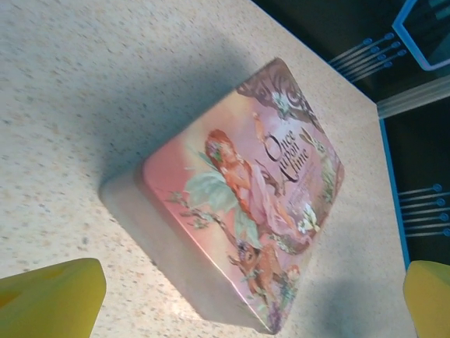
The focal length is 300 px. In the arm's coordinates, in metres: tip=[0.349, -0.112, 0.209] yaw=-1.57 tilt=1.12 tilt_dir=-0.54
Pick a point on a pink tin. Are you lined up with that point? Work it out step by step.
Pink tin: at (227, 206)
Spot straight below the gripper: (57, 284)
Error right in the picture ≈ 0.086 m
Error up in the picture ≈ 0.060 m
Picture right, in the arm's axes = (cos(yaw), sin(yaw)) = (cos(-1.57), sin(-1.57)) = (0.001, -1.000)
Picture up, in the arm's axes = (-sin(yaw), cos(yaw)) = (1.000, 0.001)
Move = error right · picture right + error up · picture up = 0.086 · (0.001, -1.000) + 0.060 · (1.000, 0.001) = (0.060, -0.086) m
Target = tip + move = (0.349, -0.112) + (0.060, -0.086) = (0.409, -0.198) m
Length of the move = √(0.060² + (-0.086)²) = 0.105 m
Lined up (within 0.02 m)? 0.105 ≥ 0.02, so no
